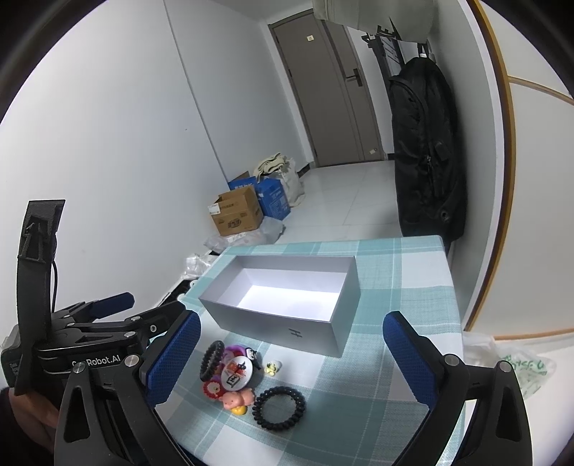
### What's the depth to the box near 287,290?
Approximately 0.322 m.

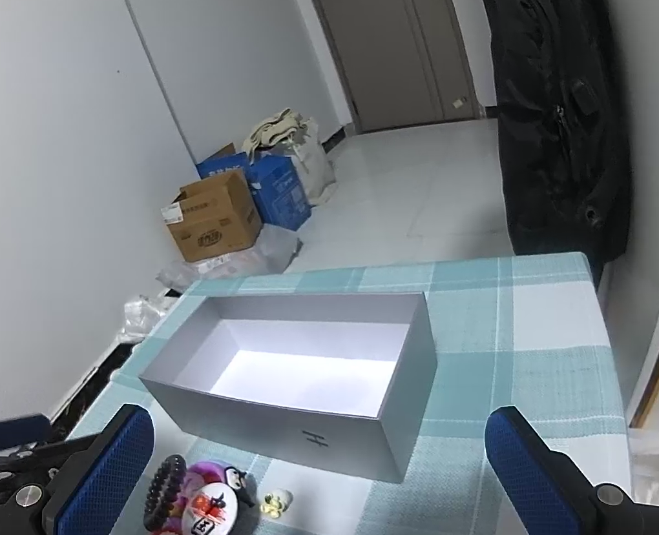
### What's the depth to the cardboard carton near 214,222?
Approximately 1.215 m.

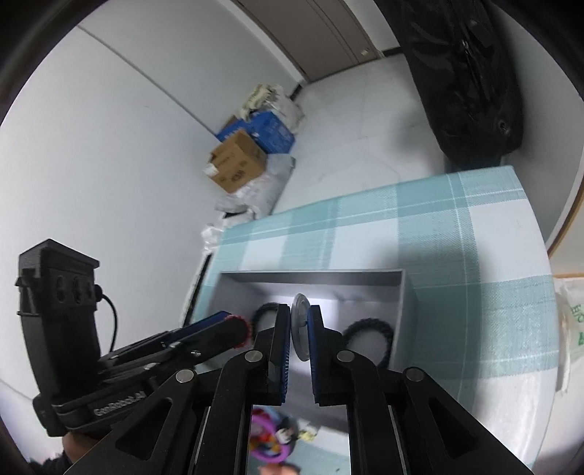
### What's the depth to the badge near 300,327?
Approximately 0.123 m.

